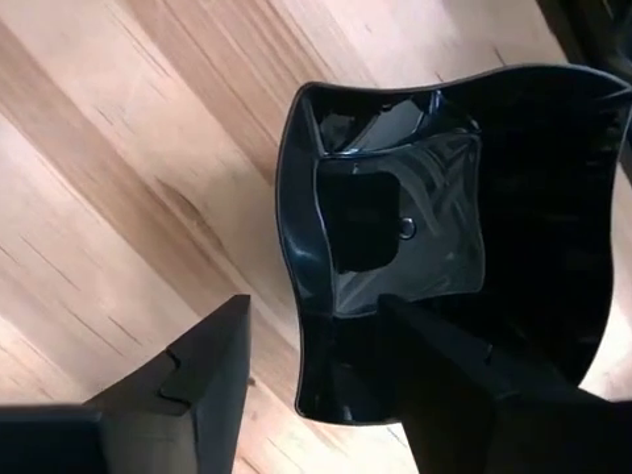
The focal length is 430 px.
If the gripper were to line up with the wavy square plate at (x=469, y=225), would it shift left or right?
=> Right.
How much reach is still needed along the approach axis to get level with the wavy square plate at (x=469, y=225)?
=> 25 mm.
